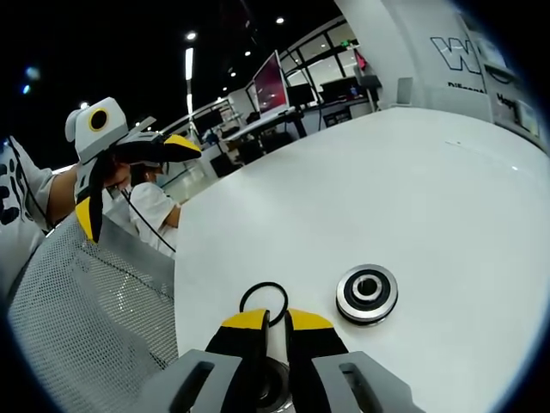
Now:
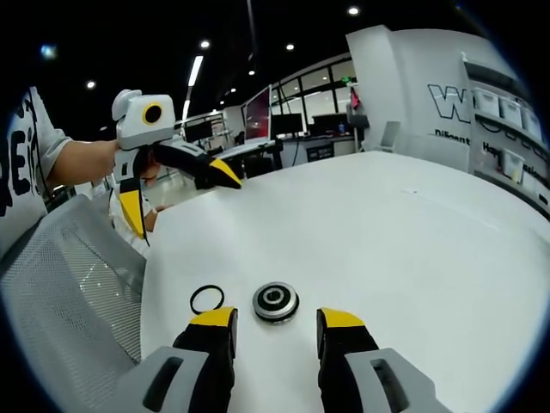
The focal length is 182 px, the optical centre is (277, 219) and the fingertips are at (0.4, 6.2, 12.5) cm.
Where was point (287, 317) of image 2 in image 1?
[384, 317]
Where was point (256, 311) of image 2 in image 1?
[342, 310]
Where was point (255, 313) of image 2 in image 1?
[340, 314]
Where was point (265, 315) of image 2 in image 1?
[357, 317]
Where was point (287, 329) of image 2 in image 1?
[381, 333]
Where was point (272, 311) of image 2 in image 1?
[368, 311]
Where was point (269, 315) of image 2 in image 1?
[362, 317]
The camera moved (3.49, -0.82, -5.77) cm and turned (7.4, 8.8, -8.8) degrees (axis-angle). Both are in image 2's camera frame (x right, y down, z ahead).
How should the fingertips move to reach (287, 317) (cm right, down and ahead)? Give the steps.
In image 1: (384, 317)
Lens distortion: too large to triangulate
Estimated depth ~ 14.5 cm
Right of the camera ~ 0.9 cm
Down from the camera ~ 8.7 cm
Offset = (right, down, depth) - fingertips = (0.9, 8.7, 14.5) - (0.4, 6.2, 12.5) = (0.5, 2.5, 2.0) cm
Between the fingers? no
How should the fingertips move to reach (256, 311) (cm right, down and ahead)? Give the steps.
In image 1: (342, 310)
Lens distortion: too large to triangulate
Estimated depth ~ 14.9 cm
Right of the camera ~ -1.9 cm
Down from the camera ~ 8.2 cm
Offset = (right, down, depth) - fingertips = (-1.9, 8.2, 14.9) - (0.4, 6.2, 12.5) = (-2.3, 2.0, 2.4) cm
Between the fingers? no
